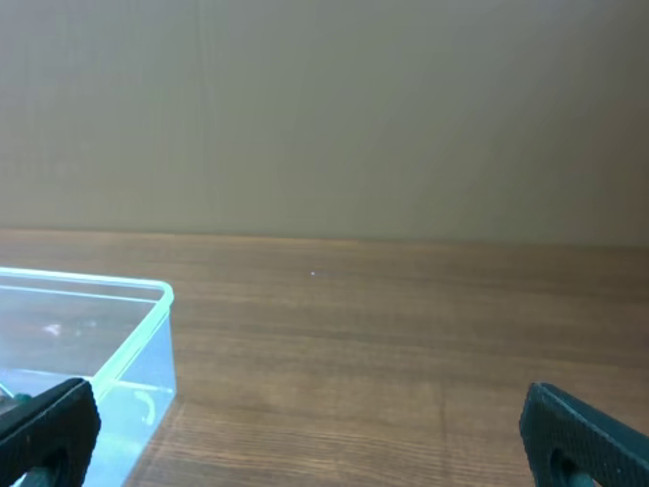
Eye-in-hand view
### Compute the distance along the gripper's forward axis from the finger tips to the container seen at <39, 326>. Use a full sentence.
To be level with the container seen at <39, 326>, the gripper must still advance 23.1 cm.

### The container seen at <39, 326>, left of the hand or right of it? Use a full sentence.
From the hand's current position, the container seen at <39, 326> is to the left.

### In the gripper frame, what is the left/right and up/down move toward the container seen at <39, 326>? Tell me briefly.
Move 23.0 cm left and 14.6 cm down.

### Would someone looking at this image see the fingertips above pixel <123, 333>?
No.

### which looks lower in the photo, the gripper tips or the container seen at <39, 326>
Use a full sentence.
The gripper tips are lower in the photo.

